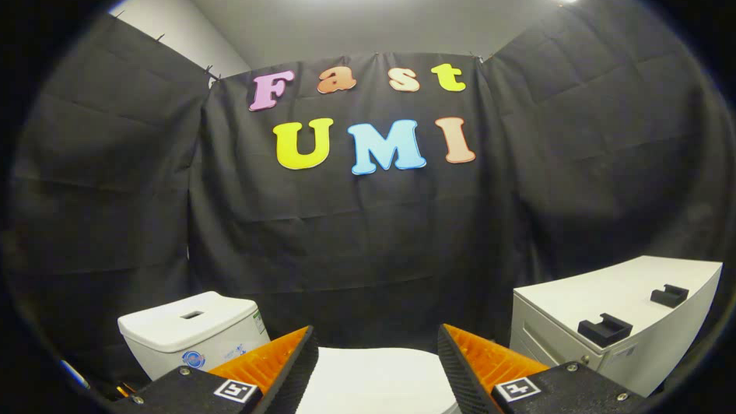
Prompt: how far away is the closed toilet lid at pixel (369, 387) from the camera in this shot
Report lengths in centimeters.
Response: 36.6 cm.

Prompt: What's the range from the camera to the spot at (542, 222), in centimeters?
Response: 93.4 cm.

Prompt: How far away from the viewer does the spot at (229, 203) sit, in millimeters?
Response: 1126 mm.

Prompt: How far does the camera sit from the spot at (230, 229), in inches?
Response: 44.4 in.

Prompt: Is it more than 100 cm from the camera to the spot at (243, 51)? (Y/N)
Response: Y.

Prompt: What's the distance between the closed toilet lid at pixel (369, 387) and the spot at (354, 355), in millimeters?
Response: 134 mm.

